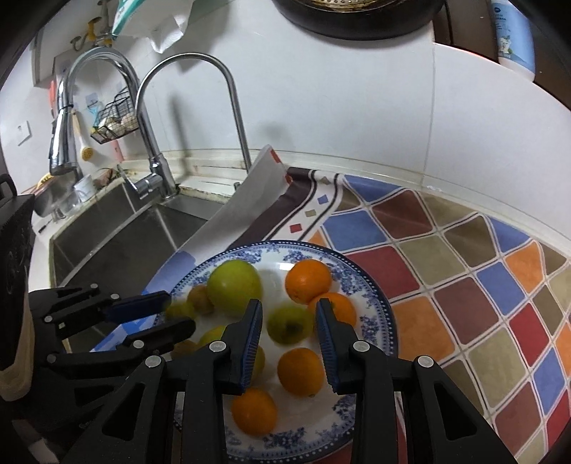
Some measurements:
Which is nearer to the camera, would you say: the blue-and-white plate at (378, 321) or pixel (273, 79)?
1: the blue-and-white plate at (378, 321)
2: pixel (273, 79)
1

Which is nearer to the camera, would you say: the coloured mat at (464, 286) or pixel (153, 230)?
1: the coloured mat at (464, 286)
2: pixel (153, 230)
1

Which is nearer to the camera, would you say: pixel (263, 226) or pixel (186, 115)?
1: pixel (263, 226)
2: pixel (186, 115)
1

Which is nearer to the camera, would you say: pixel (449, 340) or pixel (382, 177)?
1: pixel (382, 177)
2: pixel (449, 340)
2

